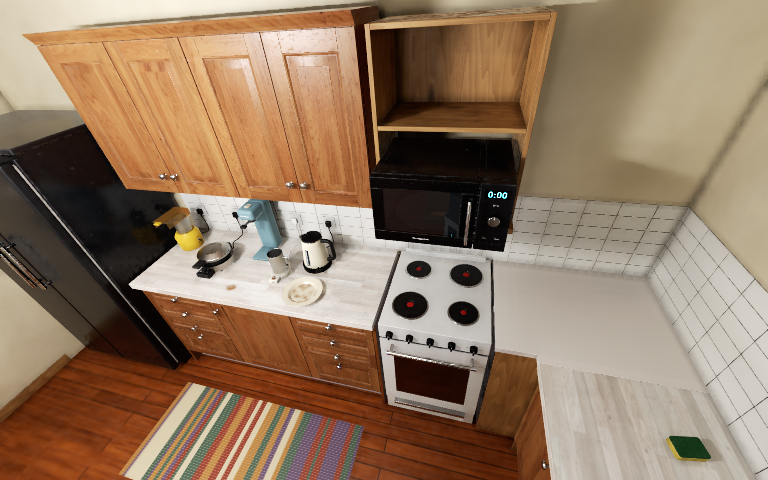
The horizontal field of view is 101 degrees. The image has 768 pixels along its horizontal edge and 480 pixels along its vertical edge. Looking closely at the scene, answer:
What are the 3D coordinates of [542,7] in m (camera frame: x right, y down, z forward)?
(0.550, -0.807, 1.097)

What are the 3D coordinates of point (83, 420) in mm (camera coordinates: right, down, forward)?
(-2112, 1269, 2222)

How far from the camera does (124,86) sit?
1.436m

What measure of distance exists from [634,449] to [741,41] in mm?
1460

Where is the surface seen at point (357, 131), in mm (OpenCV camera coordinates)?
(-108, -442, 1288)

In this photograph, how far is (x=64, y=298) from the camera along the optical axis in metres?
2.123

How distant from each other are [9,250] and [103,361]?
3.852ft

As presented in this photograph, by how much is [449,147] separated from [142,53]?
1331mm

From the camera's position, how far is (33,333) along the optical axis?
237.9 centimetres

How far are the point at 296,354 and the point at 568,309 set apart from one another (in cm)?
161.7

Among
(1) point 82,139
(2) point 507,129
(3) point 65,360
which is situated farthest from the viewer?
(3) point 65,360

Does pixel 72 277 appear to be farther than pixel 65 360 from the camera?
No

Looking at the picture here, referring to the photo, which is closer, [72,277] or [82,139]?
[82,139]

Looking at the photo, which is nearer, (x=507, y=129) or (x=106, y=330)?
(x=507, y=129)

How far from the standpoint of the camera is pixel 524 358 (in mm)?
1475

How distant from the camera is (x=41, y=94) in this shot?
201.7 centimetres

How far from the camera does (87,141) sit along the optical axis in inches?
67.90

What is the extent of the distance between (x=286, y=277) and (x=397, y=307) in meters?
0.718

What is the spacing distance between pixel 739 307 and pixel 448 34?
149.0cm

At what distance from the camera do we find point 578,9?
1.144 metres

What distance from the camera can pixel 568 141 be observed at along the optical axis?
141.8 centimetres

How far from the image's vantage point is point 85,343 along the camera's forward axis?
2572mm

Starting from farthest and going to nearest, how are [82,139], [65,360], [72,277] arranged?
[65,360]
[72,277]
[82,139]
